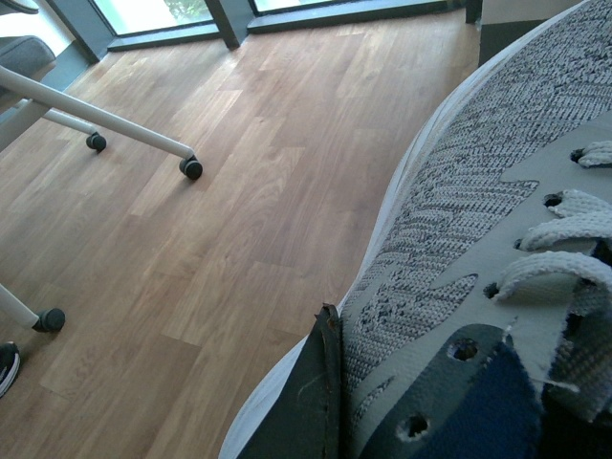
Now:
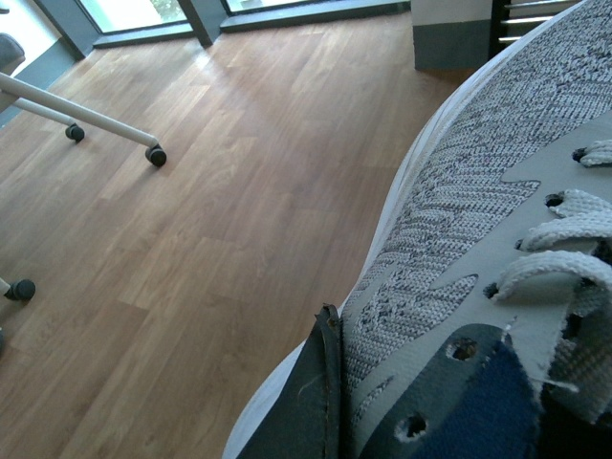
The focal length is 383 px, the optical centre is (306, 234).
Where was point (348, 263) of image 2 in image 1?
hidden
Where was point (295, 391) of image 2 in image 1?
on the gripper
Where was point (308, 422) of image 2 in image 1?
on the gripper
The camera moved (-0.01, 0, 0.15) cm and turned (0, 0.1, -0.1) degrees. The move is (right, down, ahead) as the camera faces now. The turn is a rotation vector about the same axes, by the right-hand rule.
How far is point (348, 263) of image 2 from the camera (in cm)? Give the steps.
Match in image 1: hidden, so can't triangulate
Estimated depth: about 70.4 cm
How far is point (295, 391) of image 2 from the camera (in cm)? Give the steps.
Match in image 1: it moves with the camera, so can't triangulate
Estimated depth: about 7.2 cm
